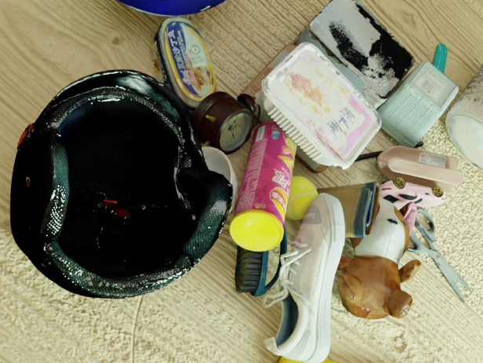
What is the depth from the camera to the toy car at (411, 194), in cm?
118.4
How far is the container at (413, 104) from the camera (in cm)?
119.8
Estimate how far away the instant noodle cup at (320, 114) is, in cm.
106.6
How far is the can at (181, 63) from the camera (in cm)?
107.0
